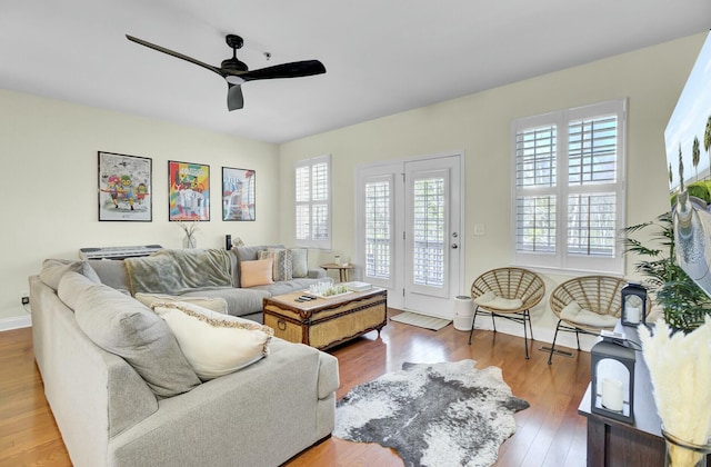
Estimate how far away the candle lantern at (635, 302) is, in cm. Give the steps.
Opposite edges: (633, 282), (633, 326)
True size ~ 29.4 cm
Size in the image = 326 - 282 = 44 px
Focal length ~ 340 px
Depth = focal length * true size / size in the image = 340 * 29.4 / 44 = 227.2 cm
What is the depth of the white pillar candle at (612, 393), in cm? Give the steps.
Opposite edges: (611, 378), (613, 411)
True size ~ 12.2 cm
Size in the image = sqrt((613 - 611)**2 + (411 - 378)**2) = 33 px
Depth = focal length * true size / size in the image = 340 * 12.2 / 33 = 125.7 cm
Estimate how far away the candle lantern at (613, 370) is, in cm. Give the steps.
Opposite edges: (613, 342), (611, 418)
True size ~ 29.0 cm
Size in the image = sqrt((613 - 611)**2 + (418 - 342)**2) = 76 px
Depth = focal length * true size / size in the image = 340 * 29.0 / 76 = 129.7 cm
